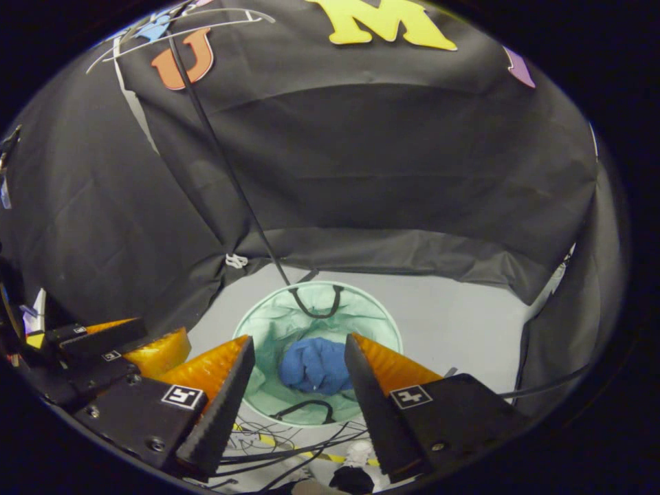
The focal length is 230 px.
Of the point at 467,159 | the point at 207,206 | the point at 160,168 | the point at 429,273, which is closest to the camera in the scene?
the point at 467,159

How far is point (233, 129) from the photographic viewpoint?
1.876 ft

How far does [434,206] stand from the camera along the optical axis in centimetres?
75.9

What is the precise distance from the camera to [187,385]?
0.068m

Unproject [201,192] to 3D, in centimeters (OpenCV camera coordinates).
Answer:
(-54.2, -27.6, 79.9)

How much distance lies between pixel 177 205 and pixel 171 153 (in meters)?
0.262

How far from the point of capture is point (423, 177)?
0.649 metres

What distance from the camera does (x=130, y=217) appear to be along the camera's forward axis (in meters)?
0.616

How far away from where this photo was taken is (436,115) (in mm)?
442

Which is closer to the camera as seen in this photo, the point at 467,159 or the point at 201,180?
the point at 467,159

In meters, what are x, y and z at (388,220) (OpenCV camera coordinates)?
(0.240, -0.125, 0.876)

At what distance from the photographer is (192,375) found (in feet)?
0.256

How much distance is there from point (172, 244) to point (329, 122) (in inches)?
34.65

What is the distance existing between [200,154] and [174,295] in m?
0.829

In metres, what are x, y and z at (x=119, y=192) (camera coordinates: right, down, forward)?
(-0.798, -0.259, 0.532)

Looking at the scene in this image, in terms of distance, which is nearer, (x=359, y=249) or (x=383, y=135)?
(x=383, y=135)

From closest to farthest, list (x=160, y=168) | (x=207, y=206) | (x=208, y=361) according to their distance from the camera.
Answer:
(x=208, y=361)
(x=160, y=168)
(x=207, y=206)

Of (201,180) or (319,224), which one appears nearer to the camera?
(201,180)

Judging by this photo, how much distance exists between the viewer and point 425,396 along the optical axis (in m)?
0.067

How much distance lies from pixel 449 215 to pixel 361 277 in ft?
1.837

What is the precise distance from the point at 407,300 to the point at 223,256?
0.970m

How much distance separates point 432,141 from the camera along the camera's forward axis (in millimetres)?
521

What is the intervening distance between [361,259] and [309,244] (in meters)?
0.271
